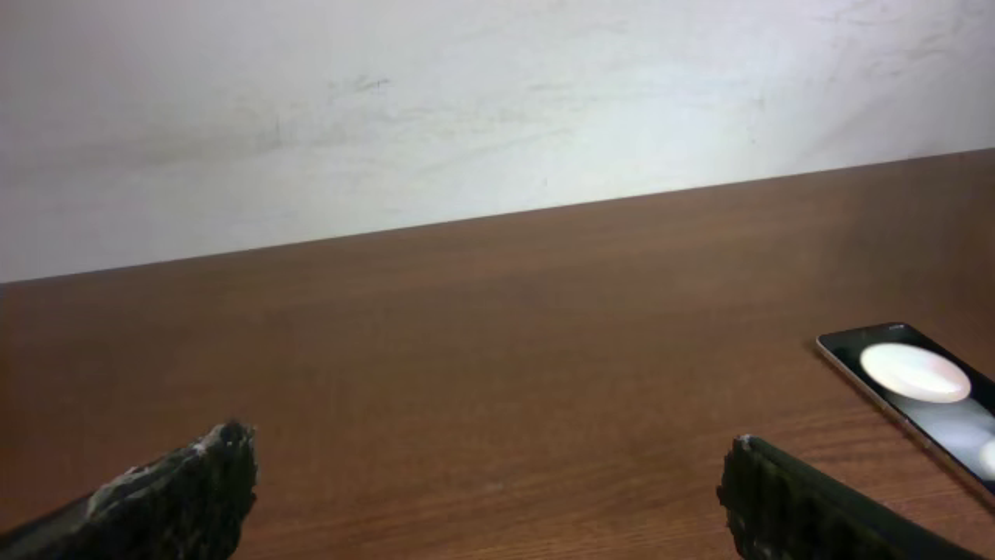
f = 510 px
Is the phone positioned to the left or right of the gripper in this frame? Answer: right
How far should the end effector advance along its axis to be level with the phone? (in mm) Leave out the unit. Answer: 183
